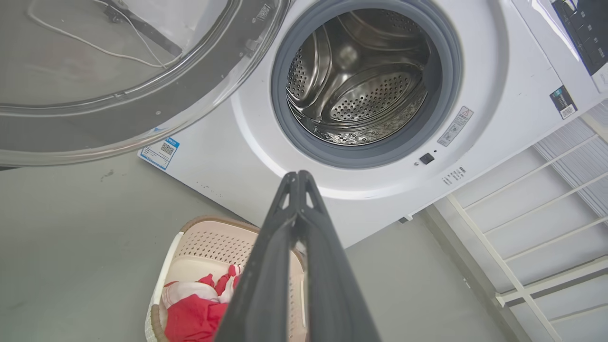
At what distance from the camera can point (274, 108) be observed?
0.479m

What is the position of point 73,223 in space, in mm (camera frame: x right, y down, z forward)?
(-441, 113, 433)

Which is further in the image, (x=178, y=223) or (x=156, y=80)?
(x=178, y=223)

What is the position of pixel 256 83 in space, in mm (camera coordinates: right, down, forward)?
(-88, -158, 452)

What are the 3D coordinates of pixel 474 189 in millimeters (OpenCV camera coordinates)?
(1315, 188, 1751)

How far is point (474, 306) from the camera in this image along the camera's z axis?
4.438 feet

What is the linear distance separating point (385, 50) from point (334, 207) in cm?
50.9

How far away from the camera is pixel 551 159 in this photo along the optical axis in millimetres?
1464

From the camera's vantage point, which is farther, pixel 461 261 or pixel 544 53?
pixel 461 261

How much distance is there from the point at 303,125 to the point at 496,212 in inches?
73.03

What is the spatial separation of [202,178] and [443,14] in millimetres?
593

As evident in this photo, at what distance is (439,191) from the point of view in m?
0.524

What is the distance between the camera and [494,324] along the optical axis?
4.505 feet

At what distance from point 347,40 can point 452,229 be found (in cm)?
178.3

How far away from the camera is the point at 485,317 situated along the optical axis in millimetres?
1355

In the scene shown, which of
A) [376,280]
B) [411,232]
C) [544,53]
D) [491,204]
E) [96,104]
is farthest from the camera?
[491,204]

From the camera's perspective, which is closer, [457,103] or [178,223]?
[457,103]

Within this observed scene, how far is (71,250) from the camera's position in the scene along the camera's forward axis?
1.332ft

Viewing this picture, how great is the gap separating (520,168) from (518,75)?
65.72 inches

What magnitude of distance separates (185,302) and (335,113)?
0.711 meters

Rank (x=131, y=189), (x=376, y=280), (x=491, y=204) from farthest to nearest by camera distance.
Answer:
(x=491, y=204), (x=376, y=280), (x=131, y=189)

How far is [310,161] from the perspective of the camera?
1.770 ft

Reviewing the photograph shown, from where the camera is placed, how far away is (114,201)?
50.3 cm
